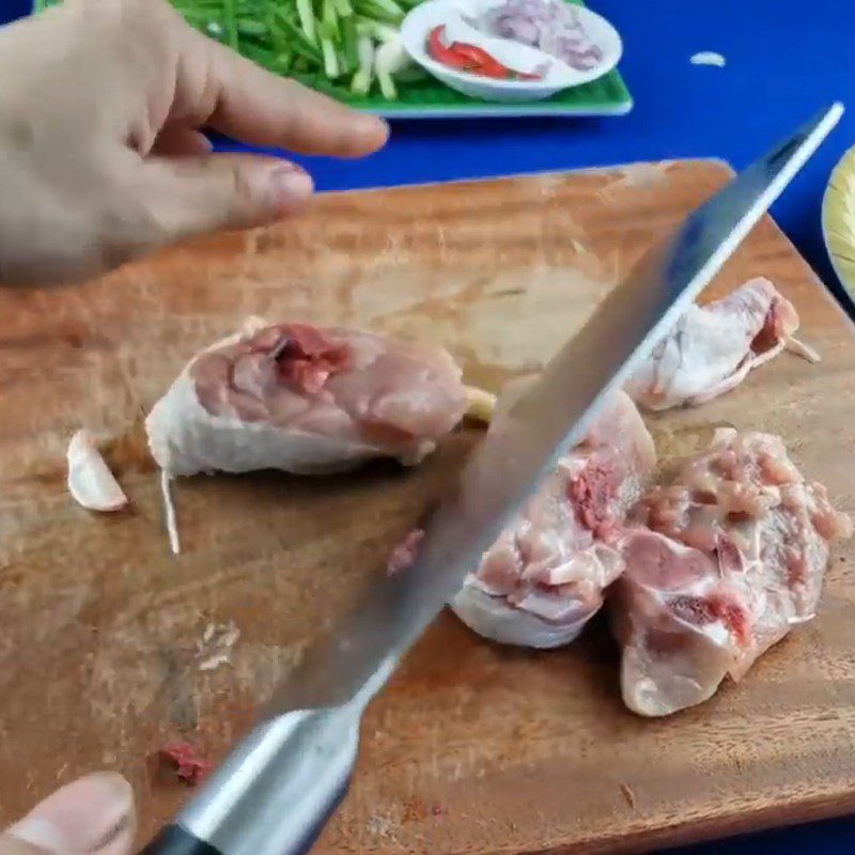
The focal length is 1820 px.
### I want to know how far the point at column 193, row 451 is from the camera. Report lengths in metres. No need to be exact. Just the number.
0.57

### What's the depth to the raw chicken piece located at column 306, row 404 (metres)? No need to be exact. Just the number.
0.58

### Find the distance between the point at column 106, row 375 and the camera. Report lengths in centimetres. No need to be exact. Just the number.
61

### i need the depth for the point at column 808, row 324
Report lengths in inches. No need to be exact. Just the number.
26

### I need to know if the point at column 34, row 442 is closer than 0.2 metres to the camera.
no

